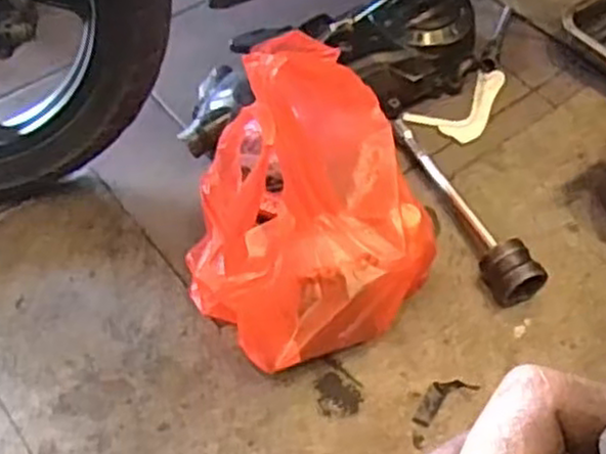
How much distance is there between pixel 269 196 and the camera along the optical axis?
27.76 inches

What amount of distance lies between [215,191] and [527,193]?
1.239 ft

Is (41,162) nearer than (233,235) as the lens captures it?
No

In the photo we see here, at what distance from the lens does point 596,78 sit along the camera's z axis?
1043mm

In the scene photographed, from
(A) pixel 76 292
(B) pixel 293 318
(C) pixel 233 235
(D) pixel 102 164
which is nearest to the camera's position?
(C) pixel 233 235

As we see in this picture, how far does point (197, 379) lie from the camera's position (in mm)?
758

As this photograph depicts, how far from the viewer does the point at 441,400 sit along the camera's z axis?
759 mm

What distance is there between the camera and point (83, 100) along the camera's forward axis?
0.791 metres

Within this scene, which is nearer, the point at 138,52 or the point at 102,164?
the point at 138,52

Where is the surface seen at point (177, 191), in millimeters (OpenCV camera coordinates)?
(-147, -41, 895)

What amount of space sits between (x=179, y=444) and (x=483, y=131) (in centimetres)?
53.6

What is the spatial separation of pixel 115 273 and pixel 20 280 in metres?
0.101

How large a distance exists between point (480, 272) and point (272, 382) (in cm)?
25.9

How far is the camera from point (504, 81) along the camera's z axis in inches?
40.30

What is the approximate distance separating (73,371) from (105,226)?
0.177 metres

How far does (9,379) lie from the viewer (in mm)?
753

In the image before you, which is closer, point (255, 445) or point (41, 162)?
point (255, 445)

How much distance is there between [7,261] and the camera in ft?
2.713

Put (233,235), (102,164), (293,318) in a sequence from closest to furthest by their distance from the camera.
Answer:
(233,235) < (293,318) < (102,164)

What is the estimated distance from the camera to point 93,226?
860 millimetres

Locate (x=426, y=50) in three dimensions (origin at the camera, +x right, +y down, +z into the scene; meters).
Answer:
(0.159, -0.228, 0.999)

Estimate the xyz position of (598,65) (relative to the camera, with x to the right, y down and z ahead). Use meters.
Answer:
(0.391, -0.214, 1.033)

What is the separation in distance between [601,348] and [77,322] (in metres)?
0.545
